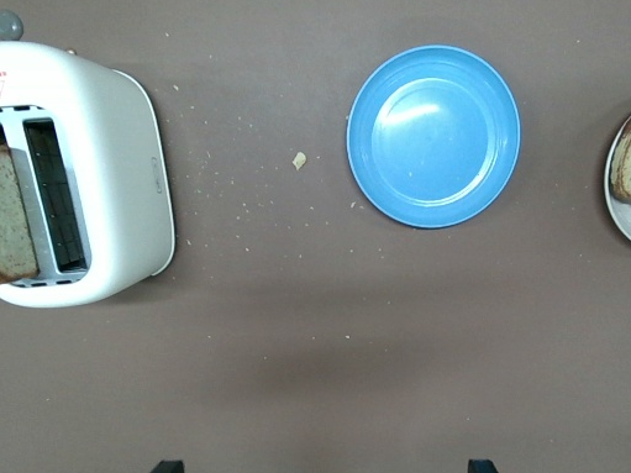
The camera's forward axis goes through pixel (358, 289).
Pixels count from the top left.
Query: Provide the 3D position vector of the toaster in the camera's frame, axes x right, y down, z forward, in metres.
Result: (-0.234, -0.140, 0.392)
